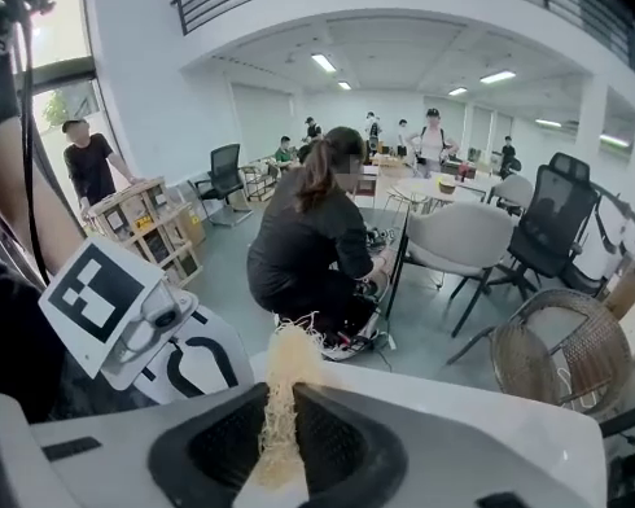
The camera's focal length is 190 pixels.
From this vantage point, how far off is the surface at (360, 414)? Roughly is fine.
Approximately 0.06 metres.

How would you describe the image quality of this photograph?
The image is brightly lit but somewhat soft, with noticeable wide-angle distortion.

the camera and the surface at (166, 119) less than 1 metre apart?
No.

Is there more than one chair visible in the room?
Yes, there are several.

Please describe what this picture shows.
A wide-angle view from a gripper holding a bundle of pale, stringy fibres shows a bright indoor room where a person with a ponytail crouches on the floor, with chairs, tables and several other people in the background.

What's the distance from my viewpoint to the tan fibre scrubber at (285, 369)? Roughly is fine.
Approximately 0.10 metres.

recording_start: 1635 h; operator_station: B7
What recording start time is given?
The recording start time is given as 1635 h.

